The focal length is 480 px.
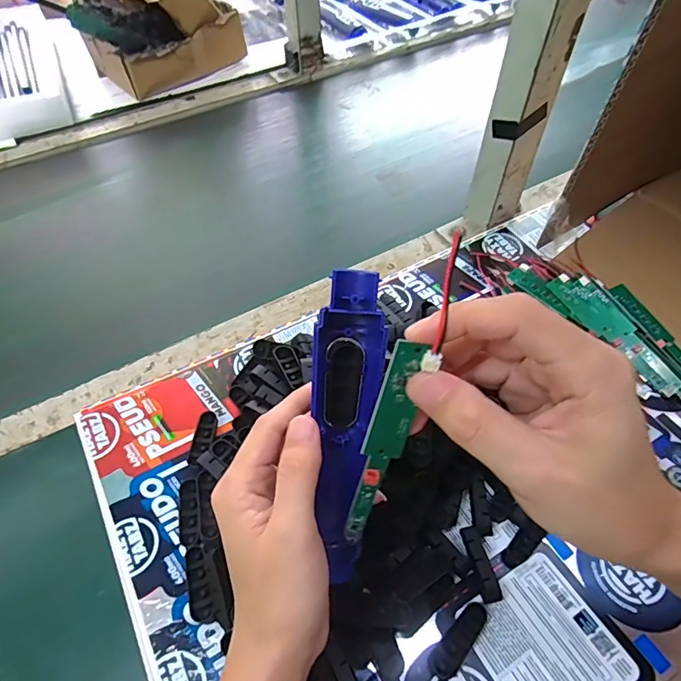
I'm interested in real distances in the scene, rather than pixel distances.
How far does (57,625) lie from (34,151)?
24.00 inches

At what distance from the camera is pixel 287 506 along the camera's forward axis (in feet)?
0.765

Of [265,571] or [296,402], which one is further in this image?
[296,402]

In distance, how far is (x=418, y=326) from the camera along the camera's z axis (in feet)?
0.634

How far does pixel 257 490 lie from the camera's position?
250 millimetres

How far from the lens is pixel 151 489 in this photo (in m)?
0.364

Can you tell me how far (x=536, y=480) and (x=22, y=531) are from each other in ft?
1.212

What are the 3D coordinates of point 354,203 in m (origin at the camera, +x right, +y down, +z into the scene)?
(0.023, -0.223, 0.773)

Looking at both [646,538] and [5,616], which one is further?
[5,616]

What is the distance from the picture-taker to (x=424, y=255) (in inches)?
20.90

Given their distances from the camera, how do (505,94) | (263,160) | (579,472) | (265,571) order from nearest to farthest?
1. (579,472)
2. (265,571)
3. (505,94)
4. (263,160)

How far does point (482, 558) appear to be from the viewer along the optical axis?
31.6 cm

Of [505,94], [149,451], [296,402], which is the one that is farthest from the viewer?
[505,94]

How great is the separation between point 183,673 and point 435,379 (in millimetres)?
254

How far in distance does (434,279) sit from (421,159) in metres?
0.278

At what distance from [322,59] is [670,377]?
2.285ft

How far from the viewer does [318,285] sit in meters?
0.506

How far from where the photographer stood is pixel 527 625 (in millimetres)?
306

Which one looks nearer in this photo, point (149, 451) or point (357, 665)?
point (357, 665)

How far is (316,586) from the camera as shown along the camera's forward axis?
23.1 cm

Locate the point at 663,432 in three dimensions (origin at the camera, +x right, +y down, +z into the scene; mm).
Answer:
(260, 73, 382)

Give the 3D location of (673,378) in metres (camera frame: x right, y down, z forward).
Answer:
(0.283, 0.033, 0.405)

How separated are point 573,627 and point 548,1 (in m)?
0.446
